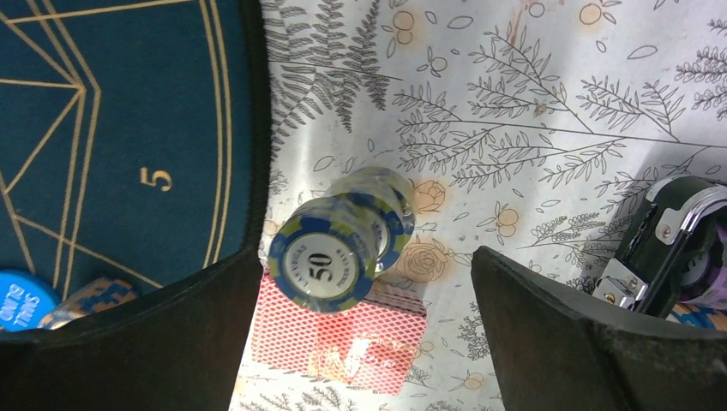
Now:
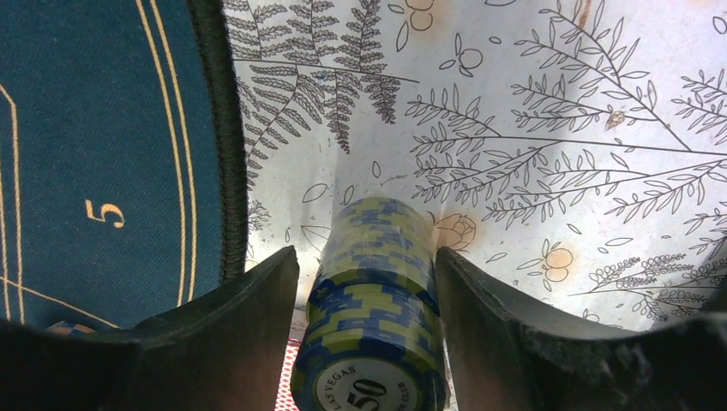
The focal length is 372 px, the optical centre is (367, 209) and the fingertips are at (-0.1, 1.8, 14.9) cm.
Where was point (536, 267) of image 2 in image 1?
[491, 224]
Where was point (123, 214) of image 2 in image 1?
[171, 179]
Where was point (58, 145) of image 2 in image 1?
[127, 122]
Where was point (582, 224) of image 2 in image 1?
[523, 189]
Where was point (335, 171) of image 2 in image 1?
[340, 146]
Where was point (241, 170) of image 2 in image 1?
[268, 144]
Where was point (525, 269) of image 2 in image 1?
[483, 226]
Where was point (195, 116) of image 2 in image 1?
[237, 101]
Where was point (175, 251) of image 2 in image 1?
[209, 211]
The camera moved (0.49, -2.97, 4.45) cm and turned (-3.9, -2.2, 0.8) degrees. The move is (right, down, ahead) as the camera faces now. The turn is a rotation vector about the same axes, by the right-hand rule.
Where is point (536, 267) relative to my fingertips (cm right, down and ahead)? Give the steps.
Same point in image 1: (491, 224)
Lens distortion: small
Without the rotation = (491, 224) rotated by (3.9, 2.2, -0.8) degrees = (507, 197)
Shift in y = 197 - 267 = -70 px
Pixels from centre = 197 - 209 = -12 px
Depth = (focal length × move down - pixels from centre × move ahead) / shift = (372 × (-2.97) - (-12) × 4.45) / (-70) = (-1104.84 - (-53.4)) / (-70) = -1051.44 / (-70) = 15.0 cm
Right of the camera = (x - centre x) × depth / focal length = (536 - 367) × 15.0 / 372 = 6.8 cm
Down from the camera = (y - centre y) × depth / focal length = (267 - 209) × 15.0 / 372 = 2.3 cm
From the fingertips = (right, down, depth) - fingertips = (6.8, 2.3, 15.0) - (-0.1, 1.8, 14.9) = (6.9, 0.5, 0.1) cm
Between the fingers? no
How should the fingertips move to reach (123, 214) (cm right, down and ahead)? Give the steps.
Same point in image 1: (171, 179)
Lens distortion: small
Without the rotation = (171, 179) rotated by (3.9, 2.2, -0.8) degrees = (187, 157)
Shift in x = 187 - 123 = 64 px
Pixels from centre = 187 - 367 = -180 px
Depth = (focal length × move right - pixels from centre × move ahead) / shift = (372 × 0.49 - (-180) × 4.45) / 64 = (182.28 - (-801)) / 64 = 983.28 / 64 = 15.4 cm
Right of the camera = (x - centre x) × depth / focal length = (123 - 367) × 15.4 / 372 = -10.1 cm
Down from the camera = (y - centre y) × depth / focal length = (214 - 209) × 15.4 / 372 = 0.2 cm
From the fingertips = (right, down, depth) - fingertips = (-10.1, 0.2, 15.4) - (-0.1, 1.8, 14.9) = (-10.0, -1.6, 0.5) cm
Between the fingers? no
